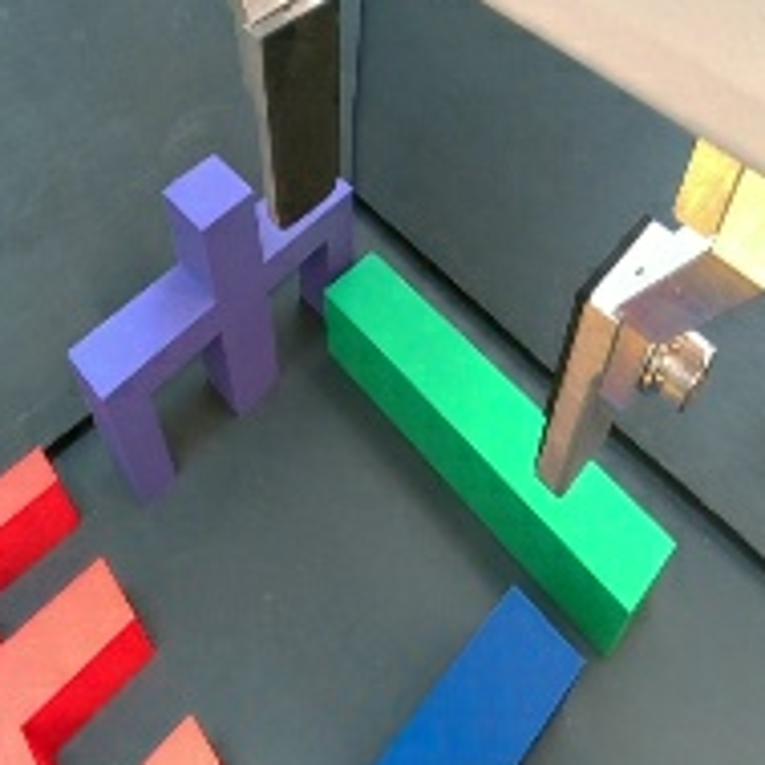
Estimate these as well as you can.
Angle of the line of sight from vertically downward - 42 degrees
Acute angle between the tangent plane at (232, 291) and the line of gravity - 1 degree
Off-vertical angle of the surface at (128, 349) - 89 degrees
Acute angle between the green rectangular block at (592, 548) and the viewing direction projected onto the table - 44 degrees
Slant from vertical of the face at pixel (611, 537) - 89 degrees
